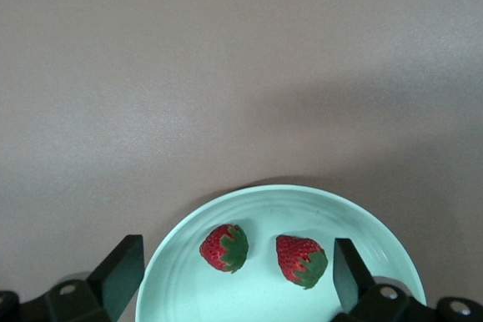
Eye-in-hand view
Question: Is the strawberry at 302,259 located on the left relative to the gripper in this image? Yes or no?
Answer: No.

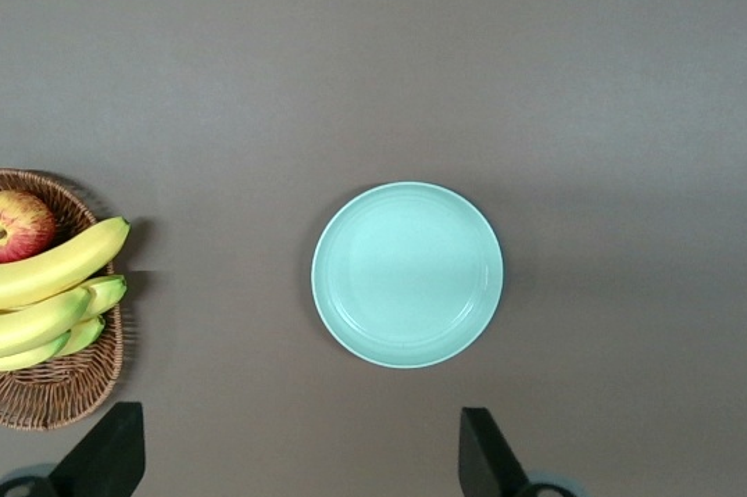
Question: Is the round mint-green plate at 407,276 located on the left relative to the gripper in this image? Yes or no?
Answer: No.

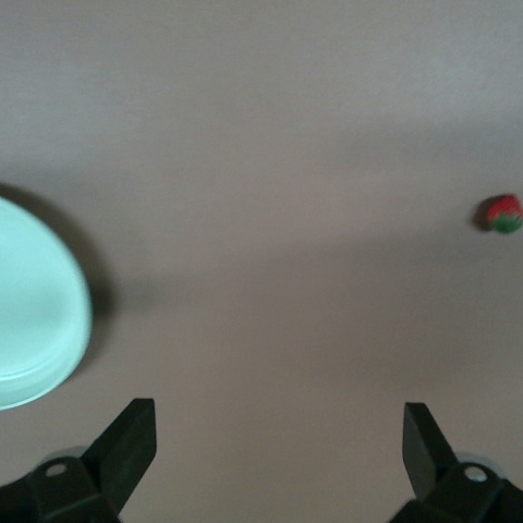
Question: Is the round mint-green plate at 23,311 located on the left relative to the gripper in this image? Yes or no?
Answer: Yes.

